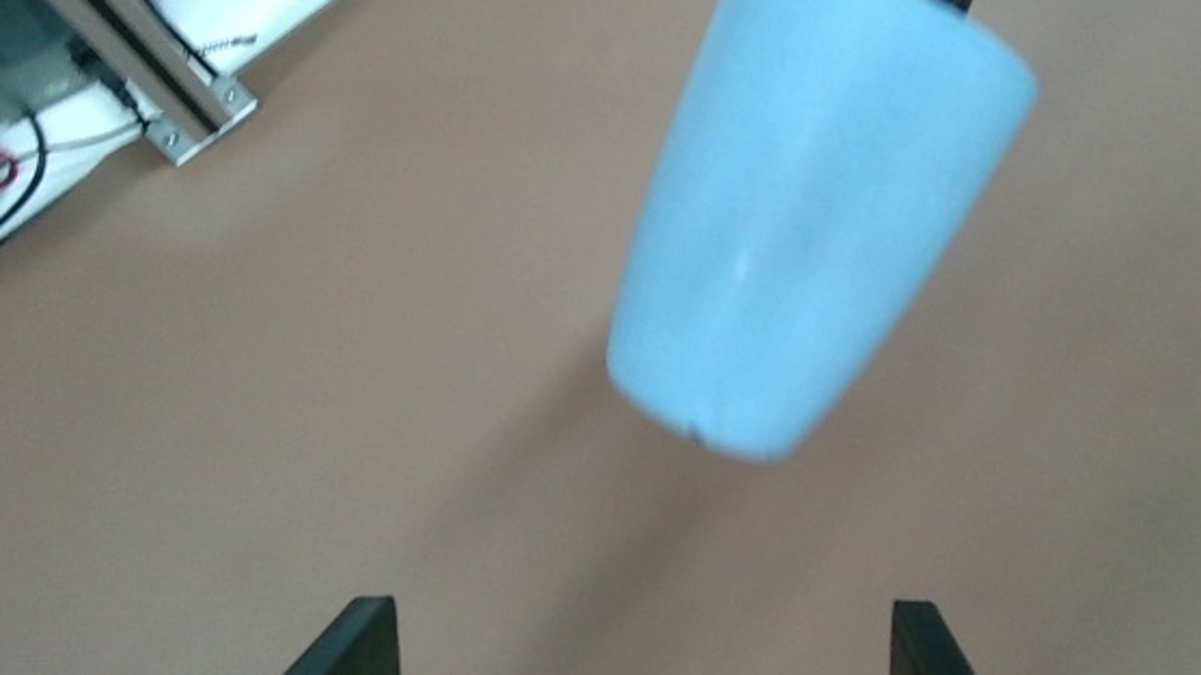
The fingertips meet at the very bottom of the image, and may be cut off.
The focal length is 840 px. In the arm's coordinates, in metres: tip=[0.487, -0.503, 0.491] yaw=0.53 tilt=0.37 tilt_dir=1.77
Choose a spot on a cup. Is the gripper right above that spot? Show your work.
Cup: at (809, 208)
Spot straight below the gripper: (607, 585)
Gap right in the image ≈ 0.058 m
Gap up in the image ≈ 0.124 m
Image right, in the arm's axes = (cos(yaw), sin(yaw)) = (cos(0.53), sin(0.53)) = (0.863, 0.506)
Image up, in the arm's axes = (-sin(yaw), cos(yaw)) = (-0.506, 0.863)
Move = gap right × image right + gap up × image up = 0.058 × (0.863, 0.506) + 0.124 × (-0.506, 0.863) = (-0.013, 0.136) m
Target = tip + move = (0.487, -0.503) + (-0.013, 0.136) = (0.474, -0.367) m
Distance to move = √((-0.013)² + 0.136²) = 0.137 m
Lined up (within 0.02 m)? 0.137 ≥ 0.02, so no
